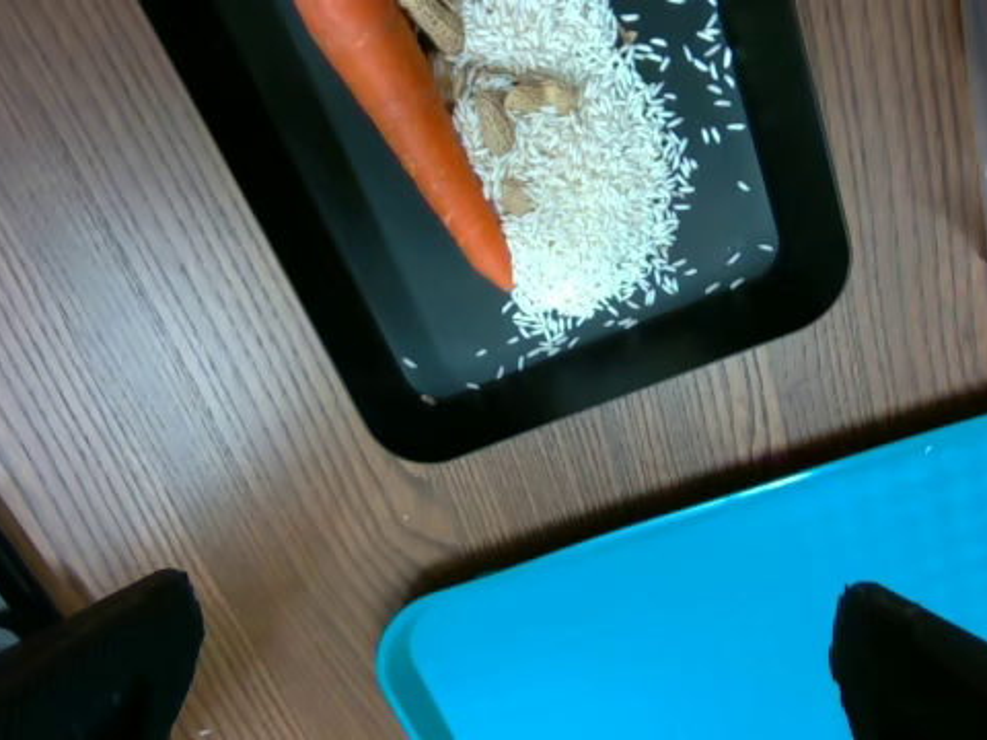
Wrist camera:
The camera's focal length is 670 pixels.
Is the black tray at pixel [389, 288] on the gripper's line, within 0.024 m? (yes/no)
No
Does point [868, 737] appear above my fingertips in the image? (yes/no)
No
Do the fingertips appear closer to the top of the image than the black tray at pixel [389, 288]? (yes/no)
No
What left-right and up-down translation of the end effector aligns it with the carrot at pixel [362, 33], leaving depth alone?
0.050 m to the left; 0.076 m up
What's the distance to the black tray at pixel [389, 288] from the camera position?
0.275 m
